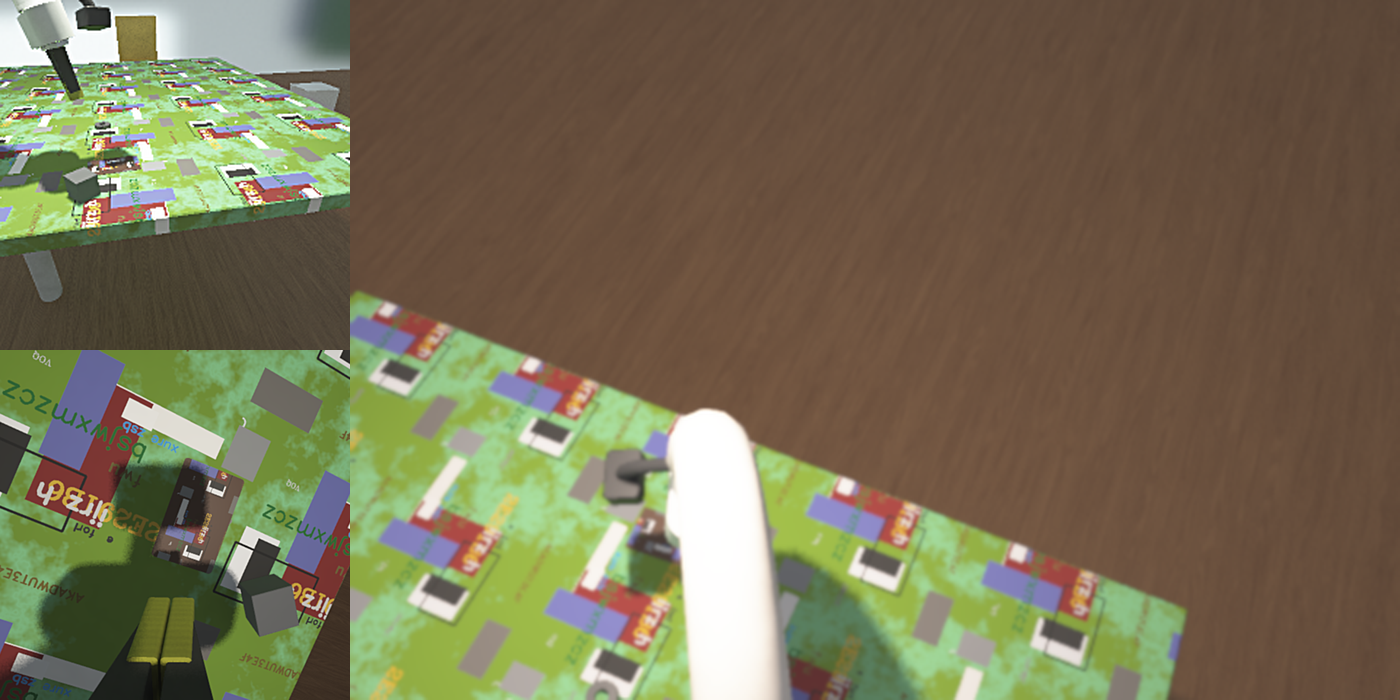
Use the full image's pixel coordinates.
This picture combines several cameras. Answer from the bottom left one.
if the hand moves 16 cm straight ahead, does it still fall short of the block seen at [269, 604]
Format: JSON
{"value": false}
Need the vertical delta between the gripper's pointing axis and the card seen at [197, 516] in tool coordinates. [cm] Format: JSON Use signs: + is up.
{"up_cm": 0.8}
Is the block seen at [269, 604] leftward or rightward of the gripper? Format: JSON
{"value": "right"}
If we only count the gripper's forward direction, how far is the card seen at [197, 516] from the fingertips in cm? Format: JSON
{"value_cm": 12.0}
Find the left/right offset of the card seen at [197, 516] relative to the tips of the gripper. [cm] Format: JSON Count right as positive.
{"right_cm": 0.8}
